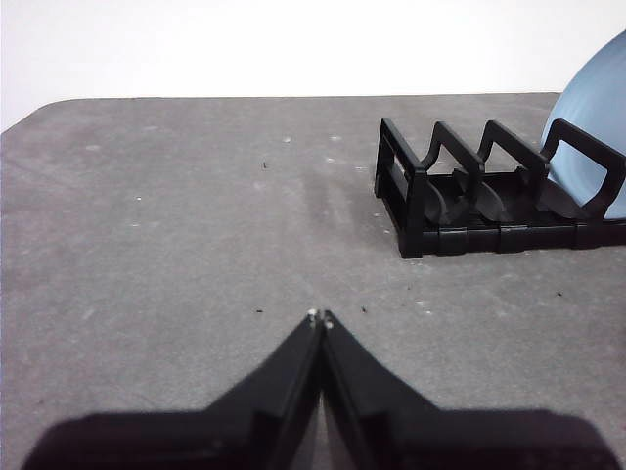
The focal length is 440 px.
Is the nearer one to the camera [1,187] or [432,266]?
[432,266]

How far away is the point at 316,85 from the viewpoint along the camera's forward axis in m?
0.745

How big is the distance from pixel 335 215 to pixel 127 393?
23.5 cm

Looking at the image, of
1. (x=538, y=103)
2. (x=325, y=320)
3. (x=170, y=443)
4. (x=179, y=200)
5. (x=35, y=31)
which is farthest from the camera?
(x=538, y=103)

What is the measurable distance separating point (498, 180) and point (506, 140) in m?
0.060

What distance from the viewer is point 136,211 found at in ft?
1.353

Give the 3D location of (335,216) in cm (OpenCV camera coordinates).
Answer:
(1.5, -1.8, 41.5)

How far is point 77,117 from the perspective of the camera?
631mm

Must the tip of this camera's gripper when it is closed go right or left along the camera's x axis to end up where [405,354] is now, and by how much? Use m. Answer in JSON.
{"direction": "right", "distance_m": 0.053}

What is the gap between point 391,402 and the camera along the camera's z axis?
0.080 m

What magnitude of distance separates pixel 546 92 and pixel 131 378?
2.650 feet

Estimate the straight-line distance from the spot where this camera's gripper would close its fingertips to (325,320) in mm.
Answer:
12

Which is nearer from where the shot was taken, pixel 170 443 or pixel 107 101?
pixel 170 443

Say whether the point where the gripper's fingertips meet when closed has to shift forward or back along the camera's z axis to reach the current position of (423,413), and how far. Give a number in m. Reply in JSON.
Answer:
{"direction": "back", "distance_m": 0.076}

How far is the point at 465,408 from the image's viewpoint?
0.244 m

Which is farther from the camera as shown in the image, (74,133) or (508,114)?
(508,114)

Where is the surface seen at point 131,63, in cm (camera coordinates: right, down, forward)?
(-29.3, -26.8, 69.3)

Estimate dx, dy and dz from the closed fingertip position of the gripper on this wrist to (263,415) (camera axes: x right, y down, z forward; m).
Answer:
(-0.008, -0.002, -0.070)

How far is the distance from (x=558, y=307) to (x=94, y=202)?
1.335ft

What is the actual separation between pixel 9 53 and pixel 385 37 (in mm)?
575

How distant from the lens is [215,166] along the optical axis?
50.1cm

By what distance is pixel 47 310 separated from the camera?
29.8cm

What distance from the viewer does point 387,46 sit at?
0.724m

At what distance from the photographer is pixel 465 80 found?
2.525ft

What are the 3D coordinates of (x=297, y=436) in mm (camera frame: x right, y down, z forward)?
(-5, 41, 90)

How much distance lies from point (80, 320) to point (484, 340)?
26.2cm

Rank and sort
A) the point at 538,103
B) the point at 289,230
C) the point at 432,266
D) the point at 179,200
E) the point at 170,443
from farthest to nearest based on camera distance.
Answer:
1. the point at 538,103
2. the point at 179,200
3. the point at 289,230
4. the point at 432,266
5. the point at 170,443
